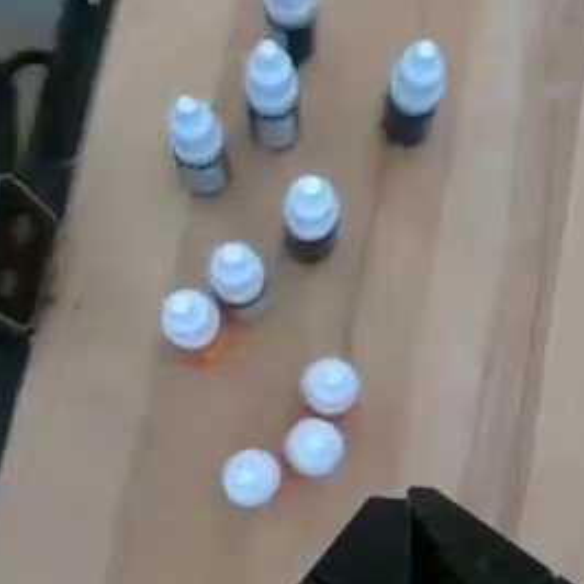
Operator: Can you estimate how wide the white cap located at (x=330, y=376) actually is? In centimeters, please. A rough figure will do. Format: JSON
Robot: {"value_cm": 2}
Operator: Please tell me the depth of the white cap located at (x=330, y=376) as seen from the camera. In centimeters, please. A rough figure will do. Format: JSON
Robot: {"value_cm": 21}
